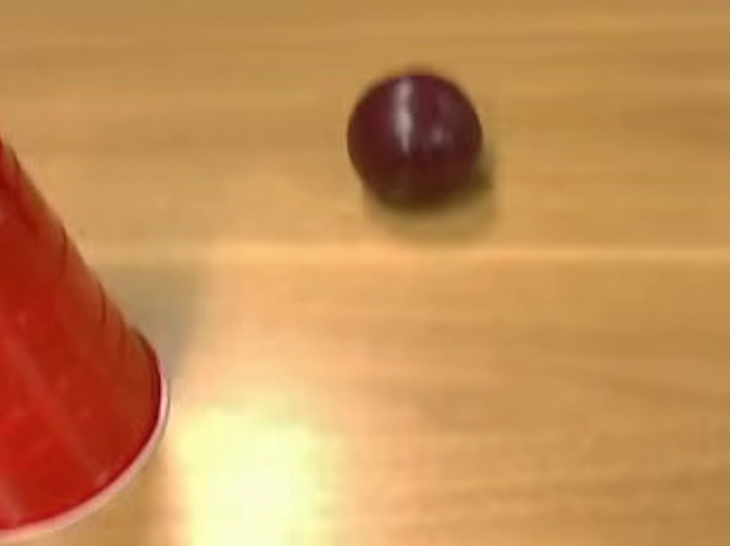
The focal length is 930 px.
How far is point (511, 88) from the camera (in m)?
0.42
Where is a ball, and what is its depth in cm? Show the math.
Position in the image: (414, 128)
Edges: (348, 139), (483, 139)
Apparent span = 483 - 348 = 135 px
Real span ≈ 5.2 cm
Distance = focal length * real span / apparent span = 930 * 5.2 / 135 = 35.8 cm
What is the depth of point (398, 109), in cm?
34.5
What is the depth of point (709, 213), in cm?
37.3
